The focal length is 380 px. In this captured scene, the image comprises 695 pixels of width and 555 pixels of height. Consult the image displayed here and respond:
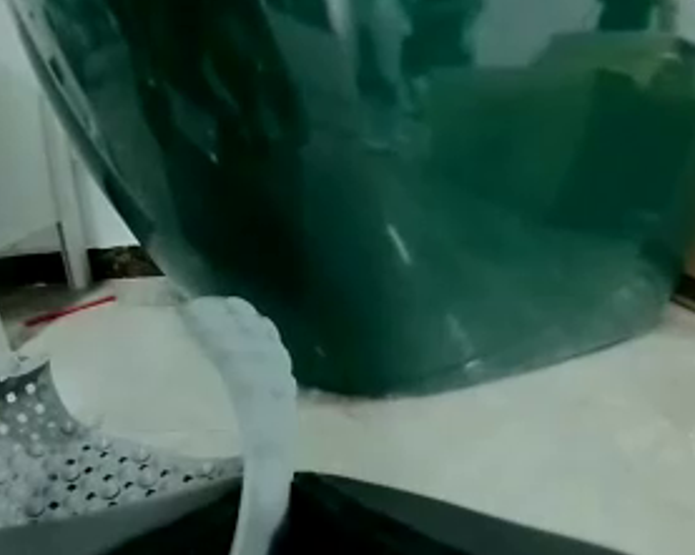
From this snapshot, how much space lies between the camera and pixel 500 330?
47.5cm

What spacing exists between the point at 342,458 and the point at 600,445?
0.31 meters

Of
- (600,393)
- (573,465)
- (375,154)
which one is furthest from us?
(600,393)

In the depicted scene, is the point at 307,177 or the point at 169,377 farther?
the point at 169,377

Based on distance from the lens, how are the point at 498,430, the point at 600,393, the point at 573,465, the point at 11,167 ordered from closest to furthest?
the point at 573,465, the point at 498,430, the point at 600,393, the point at 11,167

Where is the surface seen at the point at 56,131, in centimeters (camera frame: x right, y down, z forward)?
(-71.8, -37.7, 75.4)

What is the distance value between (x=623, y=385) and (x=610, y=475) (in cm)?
21.0

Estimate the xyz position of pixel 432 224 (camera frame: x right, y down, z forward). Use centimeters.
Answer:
(8.1, -4.9, 35.9)

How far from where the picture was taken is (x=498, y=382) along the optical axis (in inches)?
20.93

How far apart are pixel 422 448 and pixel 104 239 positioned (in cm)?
93.2

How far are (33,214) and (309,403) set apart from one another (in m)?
0.76

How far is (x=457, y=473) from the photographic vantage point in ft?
1.23

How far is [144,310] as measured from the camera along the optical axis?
2.471 ft

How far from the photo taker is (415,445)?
0.41 m

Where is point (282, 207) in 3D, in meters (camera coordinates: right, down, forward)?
(-0.057, -0.062, 0.329)

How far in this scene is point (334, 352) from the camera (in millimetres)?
453

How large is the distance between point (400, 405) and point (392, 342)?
10.1 cm

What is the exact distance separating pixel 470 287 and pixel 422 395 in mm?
173

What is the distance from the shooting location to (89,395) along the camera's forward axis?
454mm

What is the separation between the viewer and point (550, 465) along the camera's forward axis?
38.0 cm

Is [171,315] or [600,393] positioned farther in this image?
[171,315]

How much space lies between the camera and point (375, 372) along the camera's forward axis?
0.47 m

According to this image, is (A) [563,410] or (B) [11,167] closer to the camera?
(A) [563,410]
